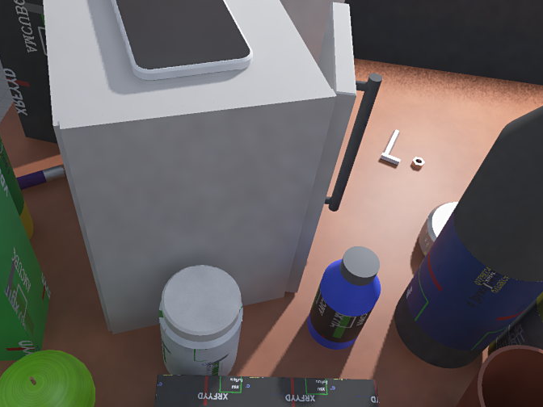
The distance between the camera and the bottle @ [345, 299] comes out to 43.4cm.
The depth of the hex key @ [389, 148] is 67.0cm.
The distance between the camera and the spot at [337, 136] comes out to 36.5cm.
